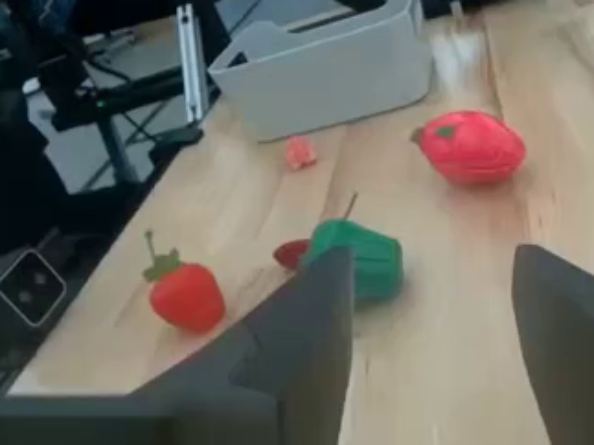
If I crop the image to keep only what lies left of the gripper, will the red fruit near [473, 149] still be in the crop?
no
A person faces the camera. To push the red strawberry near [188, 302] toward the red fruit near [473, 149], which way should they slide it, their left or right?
left
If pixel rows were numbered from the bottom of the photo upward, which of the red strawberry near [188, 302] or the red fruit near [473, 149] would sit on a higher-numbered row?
the red fruit
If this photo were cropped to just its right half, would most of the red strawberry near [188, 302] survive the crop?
no
